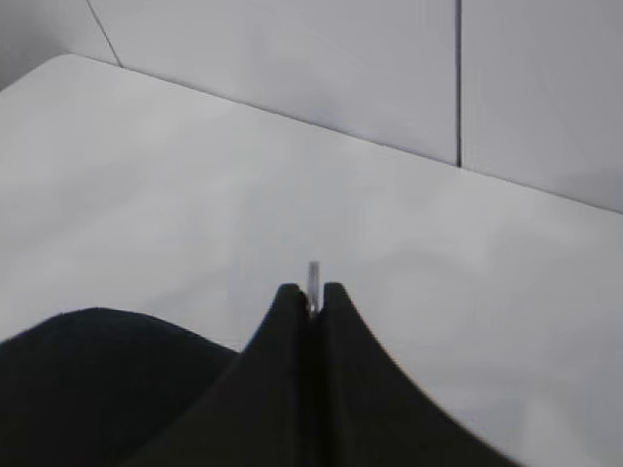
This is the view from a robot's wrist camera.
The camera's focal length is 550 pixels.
| distance from camera to the spot at <388, 273> (inches) | 14 |
| the spot at <409, 439> depth estimate (inches) | 3 |
| depth of the spot at <599, 83> (inches) | 12 |
| the spot at <470, 31> depth value (inches) | 13 |
| camera proximity the spot at <369, 151> vs the spot at <369, 395> | spot at <369, 395> |
| estimated depth of the spot at <27, 213> (inches) | 19 |
